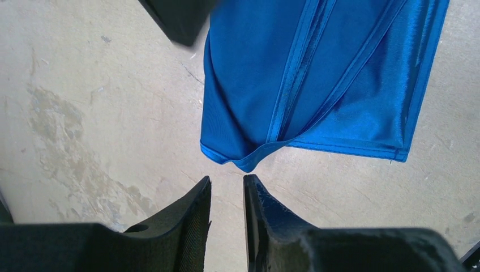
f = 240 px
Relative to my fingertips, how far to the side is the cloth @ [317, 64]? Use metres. right by 0.062 metres
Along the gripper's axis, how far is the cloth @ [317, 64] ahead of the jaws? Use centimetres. about 7.8 centimetres
